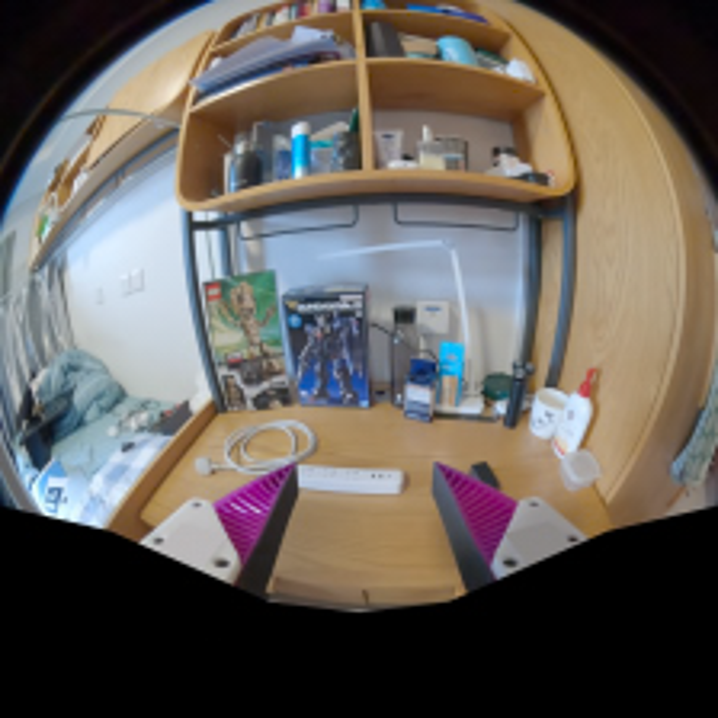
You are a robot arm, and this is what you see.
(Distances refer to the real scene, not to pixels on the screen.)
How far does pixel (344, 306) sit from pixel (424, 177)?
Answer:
31.6cm
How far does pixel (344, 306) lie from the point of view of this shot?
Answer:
60.1cm
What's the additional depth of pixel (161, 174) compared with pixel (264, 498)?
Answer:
56.4cm
